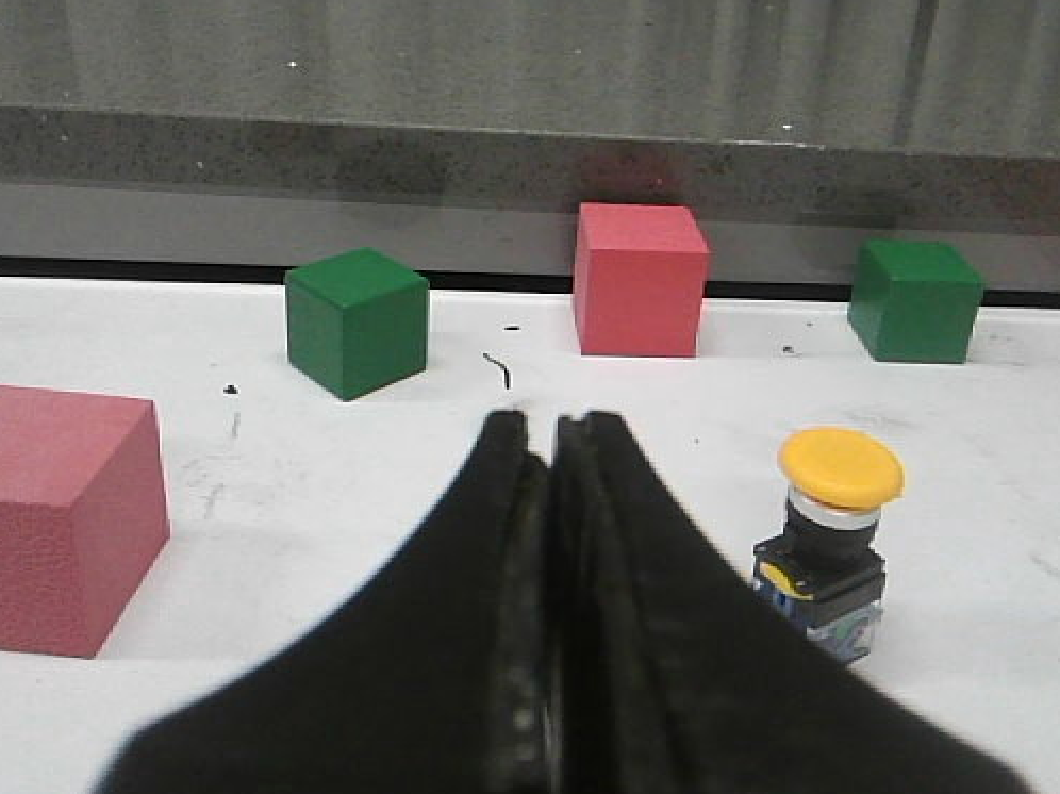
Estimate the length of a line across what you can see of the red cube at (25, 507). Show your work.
True span ≈ 8.1 cm
Edges: (12, 647), (36, 391)
Span in the image = √((36 − 12)² + (647 − 391)²) = 257 px
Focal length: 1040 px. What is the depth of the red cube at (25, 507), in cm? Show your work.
Depth = focal length × true span ÷ span in the image = 1040 × 8.1 ÷ 257 = 32.8 cm
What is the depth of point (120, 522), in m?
0.340
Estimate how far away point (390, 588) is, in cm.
8.0
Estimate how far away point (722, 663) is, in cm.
7.1
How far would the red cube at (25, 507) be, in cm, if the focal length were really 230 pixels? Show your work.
Depth = focal length × true span ÷ span in the image = 230 × 8.1 ÷ 257 = 7.2 cm
